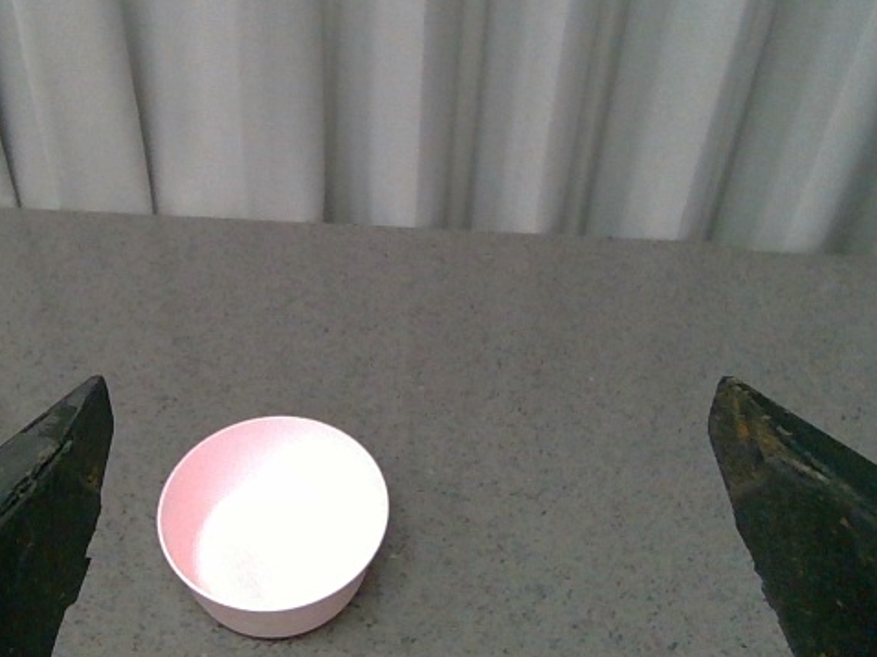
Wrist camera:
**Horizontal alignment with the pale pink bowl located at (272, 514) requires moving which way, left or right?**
left

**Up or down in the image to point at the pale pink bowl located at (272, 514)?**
down

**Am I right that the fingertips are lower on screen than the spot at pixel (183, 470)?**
no

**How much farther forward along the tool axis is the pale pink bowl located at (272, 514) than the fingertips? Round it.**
22 cm

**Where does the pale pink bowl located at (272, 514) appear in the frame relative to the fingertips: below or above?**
below

